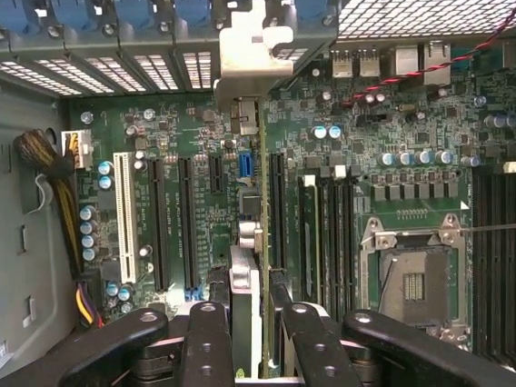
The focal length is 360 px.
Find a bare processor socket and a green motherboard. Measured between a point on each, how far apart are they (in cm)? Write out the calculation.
Bare processor socket: at (415, 279), depth ~ 25.2 cm
Green motherboard: at (343, 179), depth ~ 23.5 cm
Difference in the image plane ~ 9.1 cm
Depth difference = 25.2 - 23.5 = 1.7 cm
Straight-line distance = sqrt(difference in the image plane**2 + depth difference**2) = sqrt(9.1**2 + 1.7**2) = 9.3 cm
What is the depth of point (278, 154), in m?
0.237
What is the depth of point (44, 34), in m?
0.130
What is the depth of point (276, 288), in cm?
13.1
